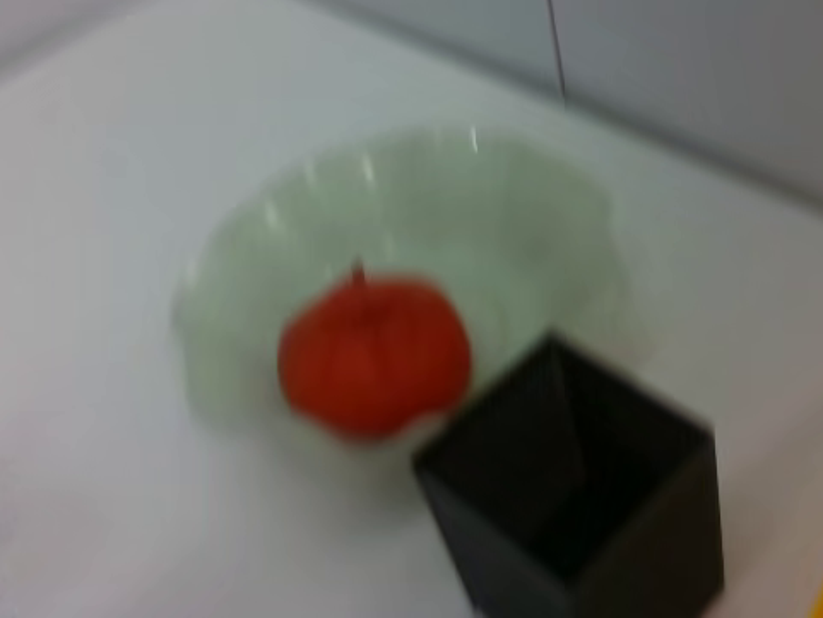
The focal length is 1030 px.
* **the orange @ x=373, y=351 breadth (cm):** 8.2
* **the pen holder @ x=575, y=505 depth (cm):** 43.4
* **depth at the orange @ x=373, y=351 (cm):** 46.3
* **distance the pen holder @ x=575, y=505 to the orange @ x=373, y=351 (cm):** 11.0
